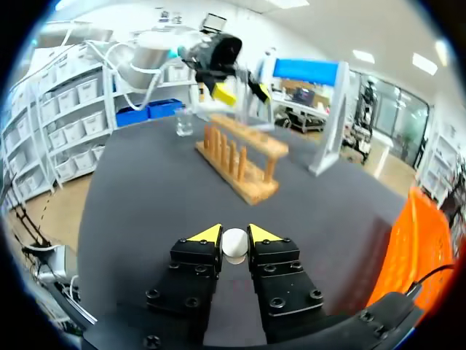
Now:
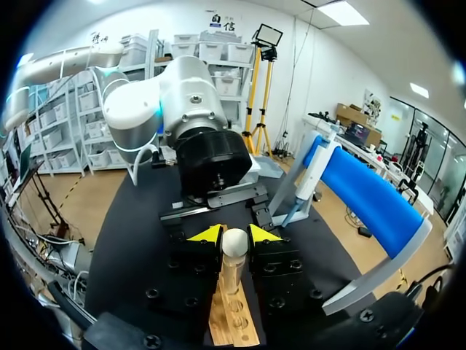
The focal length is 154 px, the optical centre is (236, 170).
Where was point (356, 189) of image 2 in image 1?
[294, 70]
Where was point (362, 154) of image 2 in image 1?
[311, 110]
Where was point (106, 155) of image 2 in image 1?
[72, 162]
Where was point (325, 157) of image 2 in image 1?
[271, 62]
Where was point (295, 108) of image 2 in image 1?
hidden
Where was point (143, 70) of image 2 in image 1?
[99, 70]
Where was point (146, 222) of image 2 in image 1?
[142, 148]
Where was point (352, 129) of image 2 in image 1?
[297, 94]
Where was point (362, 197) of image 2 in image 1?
[299, 71]
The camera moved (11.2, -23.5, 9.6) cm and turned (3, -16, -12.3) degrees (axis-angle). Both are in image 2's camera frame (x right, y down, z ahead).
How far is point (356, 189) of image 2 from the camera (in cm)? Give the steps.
In image 1: (294, 70)
Lens distortion: too large to triangulate
Depth ≈ 18.2 cm
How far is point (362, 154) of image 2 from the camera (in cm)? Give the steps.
In image 1: (311, 110)
Lens distortion: too large to triangulate
Depth ≈ 123.9 cm
